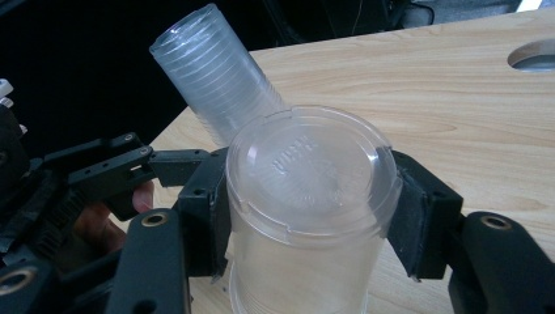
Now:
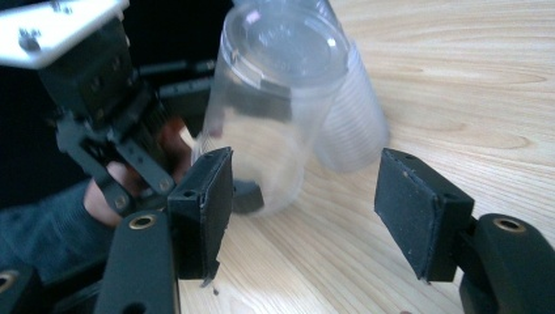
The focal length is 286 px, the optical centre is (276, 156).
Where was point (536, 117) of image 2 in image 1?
[454, 162]
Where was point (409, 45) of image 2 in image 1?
[342, 96]
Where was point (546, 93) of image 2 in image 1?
[458, 141]
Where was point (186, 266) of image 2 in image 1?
on the gripper
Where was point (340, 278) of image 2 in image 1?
out of view
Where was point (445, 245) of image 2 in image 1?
on the gripper
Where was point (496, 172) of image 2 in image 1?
hidden
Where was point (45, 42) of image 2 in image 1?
out of view
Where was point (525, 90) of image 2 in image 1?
[442, 138]
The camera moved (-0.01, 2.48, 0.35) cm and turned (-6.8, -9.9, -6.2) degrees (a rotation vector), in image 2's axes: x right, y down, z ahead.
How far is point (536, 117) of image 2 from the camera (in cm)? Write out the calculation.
In image 1: (454, 162)
Lens distortion: small
Without the rotation = (454, 162) rotated by (6.8, 9.9, 6.2) degrees = (532, 151)
Shift in y = 151 − 117 = 34 px
Pixels from centre = 151 − 156 = -5 px
Depth = (focal length × move down − pixels from centre × move ahead) ÷ shift = (286 × 2.48 − (-5) × 0.35) ÷ 34 = (709.28 − (-1.75)) ÷ 34 = 711.03 ÷ 34 = 20.9 cm
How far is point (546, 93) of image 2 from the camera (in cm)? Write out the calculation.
In image 1: (458, 141)
Lens distortion: small
Without the rotation = (458, 141) rotated by (6.8, 9.9, 6.2) degrees = (542, 128)
Shift in y = 128 − 93 = 35 px
Pixels from centre = 128 − 156 = -28 px
Depth = (focal length × move down − pixels from centre × move ahead) ÷ shift = (286 × 2.48 − (-28) × 0.35) ÷ 35 = (709.28 − (-9.8)) ÷ 35 = 719.08 ÷ 35 = 20.5 cm
